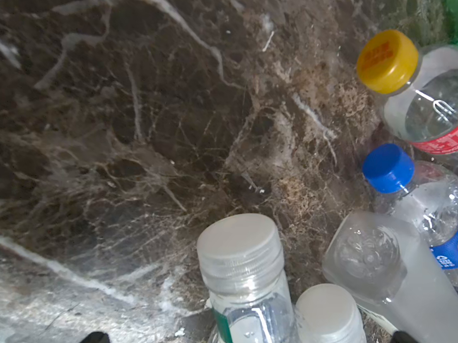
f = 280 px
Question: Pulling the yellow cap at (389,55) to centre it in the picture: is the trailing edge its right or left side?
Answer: right

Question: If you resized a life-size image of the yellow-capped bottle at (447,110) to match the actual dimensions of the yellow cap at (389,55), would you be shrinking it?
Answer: yes

